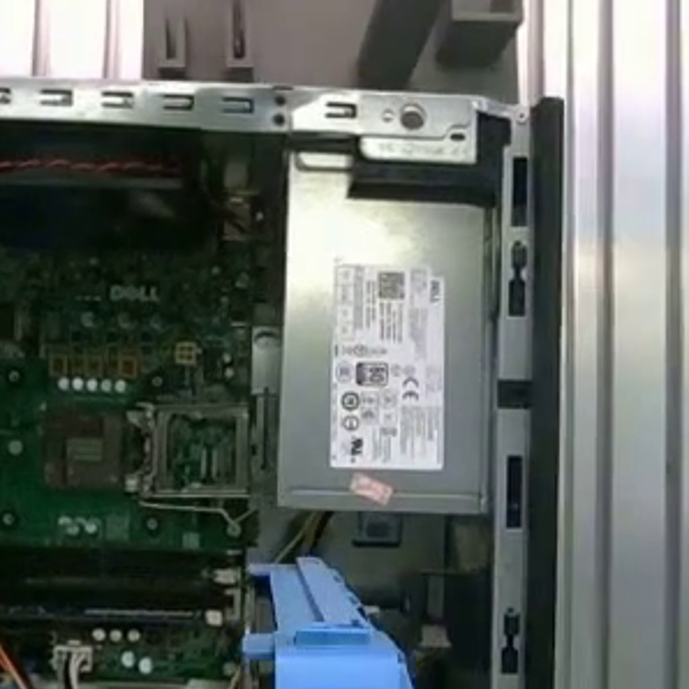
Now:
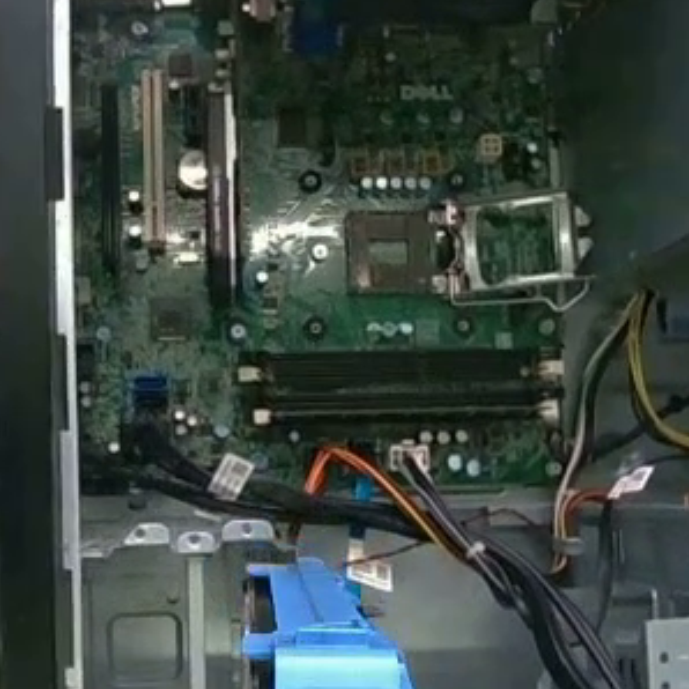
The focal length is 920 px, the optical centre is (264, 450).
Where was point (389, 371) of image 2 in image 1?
[71, 568]
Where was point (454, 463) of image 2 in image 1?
[127, 660]
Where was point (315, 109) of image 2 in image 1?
[25, 306]
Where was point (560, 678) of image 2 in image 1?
out of view
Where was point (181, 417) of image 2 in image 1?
out of view
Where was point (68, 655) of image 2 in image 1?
out of view
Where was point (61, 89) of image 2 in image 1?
out of view
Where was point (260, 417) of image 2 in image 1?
out of view
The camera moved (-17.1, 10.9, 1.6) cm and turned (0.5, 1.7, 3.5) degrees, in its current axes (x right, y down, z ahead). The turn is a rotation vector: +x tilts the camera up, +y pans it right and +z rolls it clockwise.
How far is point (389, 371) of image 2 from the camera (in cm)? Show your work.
In image 1: (71, 568)
Lens distortion: small
Without the rotation = (71, 568) rotated by (-0.5, -1.7, -3.5) degrees = (50, 589)
Shift in x = 50 − 389 = -339 px
Pixels from centre = 50 − 264 = -214 px
Depth = (focal length × move right − pixels from centre × move ahead) ÷ shift = (920 × (-17.1) − (-214) × 1.6) ÷ (-339) = (-15732 − (-342.4)) ÷ (-339) = -15389.6 ÷ (-339) = 45.4 cm
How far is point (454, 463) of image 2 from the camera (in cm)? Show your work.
In image 1: (127, 660)
Lens distortion: small
Without the rotation = (127, 660) rotated by (-0.5, -1.7, -3.5) degrees = (112, 678)
Shift in x = 112 − 454 = -342 px
Pixels from centre = 112 − 264 = -152 px
Depth = (focal length × move right − pixels from centre × move ahead) ÷ shift = (920 × (-17.1) − (-152) × 1.6) ÷ (-342) = (-15732 − (-243.2)) ÷ (-342) = -15488.8 ÷ (-342) = 45.3 cm
